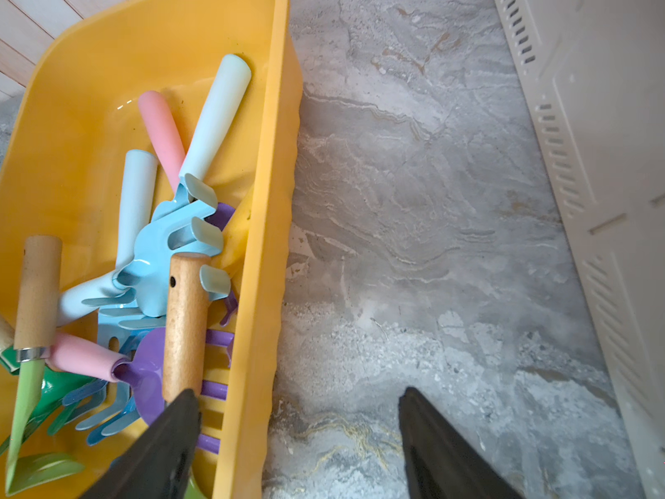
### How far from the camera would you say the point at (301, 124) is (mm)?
About 212 millimetres

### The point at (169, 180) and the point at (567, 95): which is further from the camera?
The point at (169, 180)

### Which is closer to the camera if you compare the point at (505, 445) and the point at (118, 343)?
The point at (505, 445)

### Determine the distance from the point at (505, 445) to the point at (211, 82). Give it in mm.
About 304 millimetres

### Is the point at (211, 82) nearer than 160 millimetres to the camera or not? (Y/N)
N

